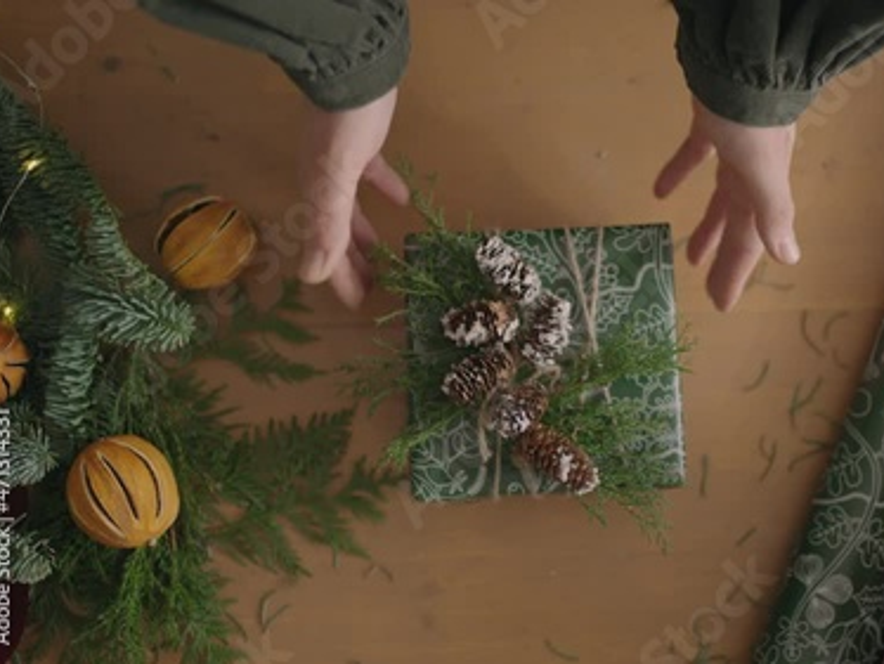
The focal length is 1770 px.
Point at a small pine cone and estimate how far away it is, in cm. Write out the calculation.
Pixel: (559, 459)
Opposite edges: (521, 435), (596, 485)
Apparent span = sqrt((596 - 521)**2 + (485 - 435)**2) = 90 px
Physical span ~ 6.9 cm
Depth = focal length * physical span / apparent span = 1770 * 6.9 / 90 = 135.7 cm
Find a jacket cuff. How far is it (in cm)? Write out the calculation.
Pixel: (743, 95)
Opposite edges: (684, 76), (800, 114)
Apparent span = sqrt((800 - 684)**2 + (114 - 76)**2) = 122 px
Physical span ~ 8.1 cm
Depth = focal length * physical span / apparent span = 1770 * 8.1 / 122 = 117.5 cm
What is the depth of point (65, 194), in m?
1.36
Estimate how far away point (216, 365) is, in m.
1.48
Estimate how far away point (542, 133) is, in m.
1.50
